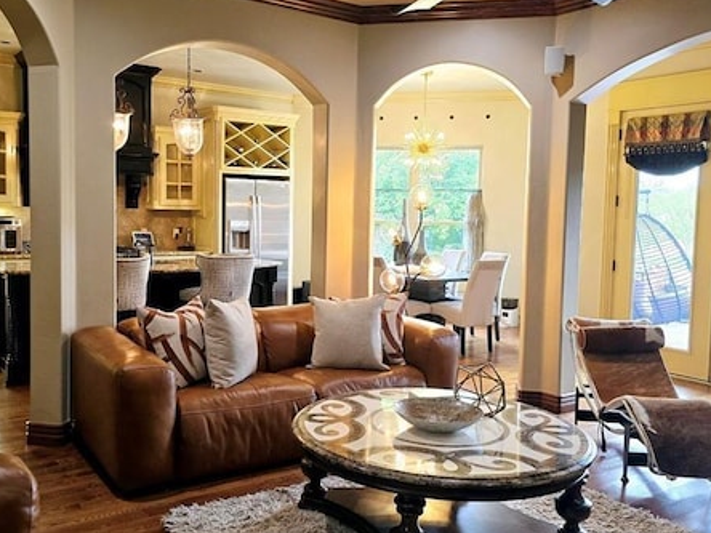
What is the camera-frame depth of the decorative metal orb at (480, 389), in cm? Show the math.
Opposite edges: (486, 362), (486, 416)
True span across the line of sight ≈ 26.0 cm
Span in pixels = 416 - 362 = 54 px
Focal length ≈ 650 px
Depth = focal length × true span / span in pixels = 650 × 26.0 / 54 = 313.0 cm
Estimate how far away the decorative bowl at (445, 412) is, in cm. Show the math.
Opposite edges: (398, 414), (482, 413)
True span across the line of sight ≈ 36.1 cm
Span in pixels = √((482 - 398)² + (414 - 413)²) = 84 px
Depth = focal length × true span / span in pixels = 650 × 36.1 / 84 = 279.3 cm
